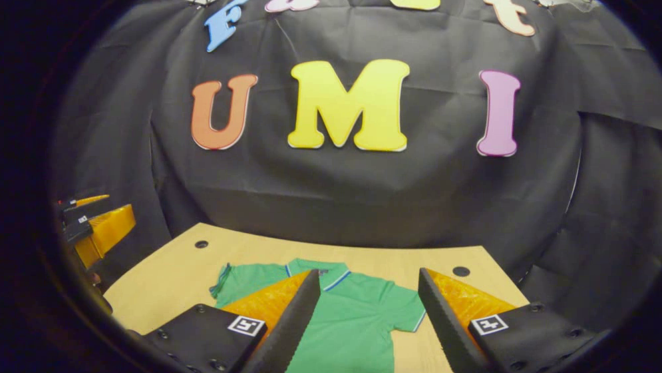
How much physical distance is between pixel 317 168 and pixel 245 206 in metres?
0.310

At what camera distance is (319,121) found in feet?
1.991

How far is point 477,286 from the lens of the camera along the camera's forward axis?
15.87 inches

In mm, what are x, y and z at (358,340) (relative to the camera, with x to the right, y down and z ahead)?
(34, 328, 301)

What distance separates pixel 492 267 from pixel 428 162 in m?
0.425

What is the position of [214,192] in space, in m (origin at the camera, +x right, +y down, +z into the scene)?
(-0.444, 0.027, 0.728)

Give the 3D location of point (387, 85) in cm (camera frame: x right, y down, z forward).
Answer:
(15.2, -32.9, 53.6)

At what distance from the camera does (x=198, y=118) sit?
0.664 m

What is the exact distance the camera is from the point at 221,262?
0.559m

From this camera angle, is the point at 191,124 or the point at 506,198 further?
the point at 191,124

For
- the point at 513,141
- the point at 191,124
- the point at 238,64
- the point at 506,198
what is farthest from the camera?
the point at 191,124

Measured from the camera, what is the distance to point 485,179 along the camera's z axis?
536 mm

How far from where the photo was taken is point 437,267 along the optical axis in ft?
1.740

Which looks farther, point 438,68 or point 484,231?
point 484,231

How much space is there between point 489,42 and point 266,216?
103.2 cm

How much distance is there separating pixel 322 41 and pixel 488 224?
35.01 inches

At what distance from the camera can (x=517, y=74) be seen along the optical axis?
0.401 m

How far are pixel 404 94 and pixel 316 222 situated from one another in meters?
0.527

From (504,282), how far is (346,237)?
52.4cm

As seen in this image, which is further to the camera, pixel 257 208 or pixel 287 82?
pixel 257 208

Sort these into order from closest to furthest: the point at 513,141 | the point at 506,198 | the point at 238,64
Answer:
the point at 513,141 → the point at 506,198 → the point at 238,64

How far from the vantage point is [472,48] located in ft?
1.411

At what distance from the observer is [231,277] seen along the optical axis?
494 millimetres
